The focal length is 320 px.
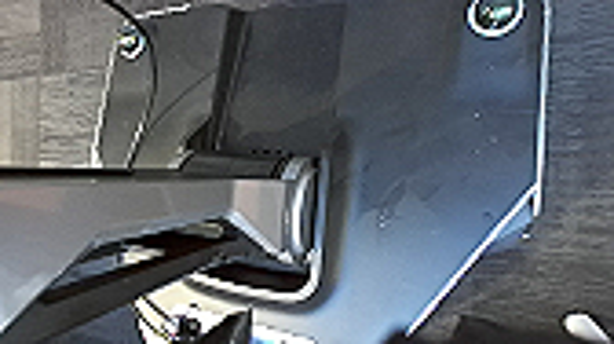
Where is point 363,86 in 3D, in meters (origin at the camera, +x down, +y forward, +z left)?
(-0.114, 0.409, -0.084)

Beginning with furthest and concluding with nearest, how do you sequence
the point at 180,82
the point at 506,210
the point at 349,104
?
the point at 180,82
the point at 349,104
the point at 506,210

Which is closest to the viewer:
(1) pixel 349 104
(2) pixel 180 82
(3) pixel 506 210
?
(3) pixel 506 210

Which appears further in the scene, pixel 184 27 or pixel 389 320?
pixel 184 27

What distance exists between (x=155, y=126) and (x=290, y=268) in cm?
31.5

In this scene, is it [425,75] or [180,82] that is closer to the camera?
[425,75]

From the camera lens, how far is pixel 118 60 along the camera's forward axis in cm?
55.7

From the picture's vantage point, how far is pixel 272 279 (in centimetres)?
40.4

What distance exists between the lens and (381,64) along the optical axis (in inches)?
15.94

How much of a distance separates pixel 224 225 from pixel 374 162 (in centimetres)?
20.4

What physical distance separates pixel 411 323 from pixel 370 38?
352 millimetres

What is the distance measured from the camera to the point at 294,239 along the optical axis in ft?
1.110

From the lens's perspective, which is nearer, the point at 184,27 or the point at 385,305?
the point at 385,305

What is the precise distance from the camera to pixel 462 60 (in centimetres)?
37.3

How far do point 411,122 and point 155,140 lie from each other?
0.385m

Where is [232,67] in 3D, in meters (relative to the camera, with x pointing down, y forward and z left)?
(-0.170, 0.505, 0.105)

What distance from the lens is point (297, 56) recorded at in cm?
48.2

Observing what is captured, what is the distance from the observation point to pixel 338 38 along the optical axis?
465 mm

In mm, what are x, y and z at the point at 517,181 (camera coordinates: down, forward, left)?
(7, 341, -235)

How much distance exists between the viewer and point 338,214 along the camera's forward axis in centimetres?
39.1

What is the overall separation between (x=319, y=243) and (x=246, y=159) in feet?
0.428

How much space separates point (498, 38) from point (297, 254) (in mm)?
334

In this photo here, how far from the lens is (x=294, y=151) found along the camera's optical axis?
45.5 cm
